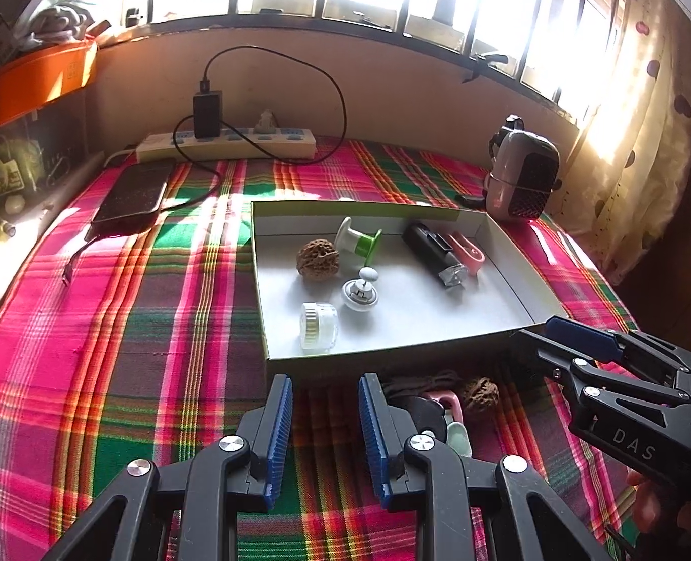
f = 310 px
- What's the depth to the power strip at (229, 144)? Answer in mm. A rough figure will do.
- ~367mm
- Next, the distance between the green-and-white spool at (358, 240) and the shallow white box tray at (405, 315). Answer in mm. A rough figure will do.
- ~67mm
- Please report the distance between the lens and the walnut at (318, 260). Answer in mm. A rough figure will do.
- ~212mm
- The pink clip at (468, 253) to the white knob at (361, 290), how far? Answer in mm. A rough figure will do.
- ~126mm
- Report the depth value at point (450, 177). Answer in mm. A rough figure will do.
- ~482mm
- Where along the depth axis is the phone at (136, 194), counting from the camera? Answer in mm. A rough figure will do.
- ~261mm
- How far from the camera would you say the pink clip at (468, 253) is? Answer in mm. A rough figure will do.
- ~269mm
